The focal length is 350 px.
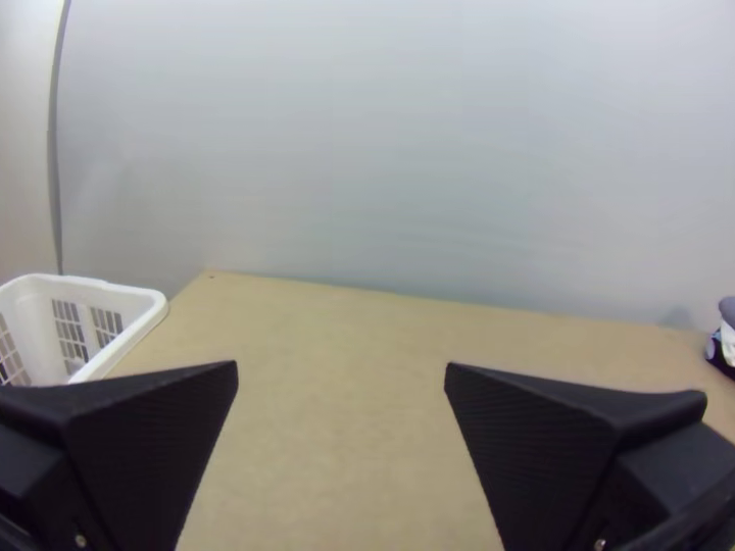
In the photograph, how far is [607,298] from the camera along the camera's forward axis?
590mm

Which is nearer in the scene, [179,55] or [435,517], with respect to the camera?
[435,517]

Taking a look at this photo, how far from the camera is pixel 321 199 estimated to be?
0.522 metres

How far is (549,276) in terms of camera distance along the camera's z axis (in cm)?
57.2

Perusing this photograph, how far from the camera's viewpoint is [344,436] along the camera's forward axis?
27.4 centimetres

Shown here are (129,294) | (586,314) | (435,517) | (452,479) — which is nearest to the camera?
(435,517)

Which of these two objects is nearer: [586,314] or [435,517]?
[435,517]

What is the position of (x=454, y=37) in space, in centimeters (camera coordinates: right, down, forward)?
(13.9, -35.8, 43.3)

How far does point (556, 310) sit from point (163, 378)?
66.5cm

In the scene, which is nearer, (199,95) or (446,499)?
(446,499)

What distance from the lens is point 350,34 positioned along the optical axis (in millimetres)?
432

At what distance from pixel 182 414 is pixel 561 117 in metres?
0.621

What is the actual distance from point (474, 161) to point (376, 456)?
1.423 feet

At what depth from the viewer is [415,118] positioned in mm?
482

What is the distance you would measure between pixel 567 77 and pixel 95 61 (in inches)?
32.75

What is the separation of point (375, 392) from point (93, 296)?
0.454 metres

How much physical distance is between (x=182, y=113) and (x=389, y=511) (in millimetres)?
587

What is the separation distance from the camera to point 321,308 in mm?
483

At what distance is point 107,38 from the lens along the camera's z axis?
0.398 m

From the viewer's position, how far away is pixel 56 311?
444mm

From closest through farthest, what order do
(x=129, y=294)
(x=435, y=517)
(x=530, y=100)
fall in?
(x=435, y=517)
(x=129, y=294)
(x=530, y=100)

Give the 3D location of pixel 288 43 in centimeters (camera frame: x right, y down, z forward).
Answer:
(-11.1, -34.8, 43.4)

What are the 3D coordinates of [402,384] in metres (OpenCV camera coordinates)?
(0.037, 0.112, 0.351)
